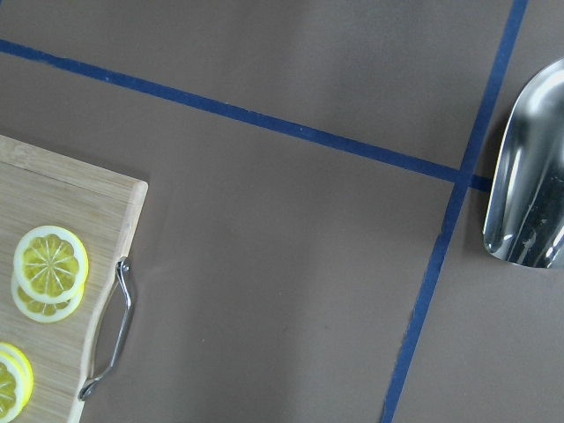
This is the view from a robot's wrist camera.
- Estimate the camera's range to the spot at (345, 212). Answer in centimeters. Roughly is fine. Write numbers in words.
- thirty-one centimetres
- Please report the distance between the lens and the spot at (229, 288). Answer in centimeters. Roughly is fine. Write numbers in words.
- thirty-two centimetres
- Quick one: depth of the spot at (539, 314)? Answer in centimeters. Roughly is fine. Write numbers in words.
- twenty-nine centimetres
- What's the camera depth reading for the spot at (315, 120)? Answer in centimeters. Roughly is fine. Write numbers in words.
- thirty-one centimetres
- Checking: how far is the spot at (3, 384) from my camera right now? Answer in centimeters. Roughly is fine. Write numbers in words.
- thirty-one centimetres
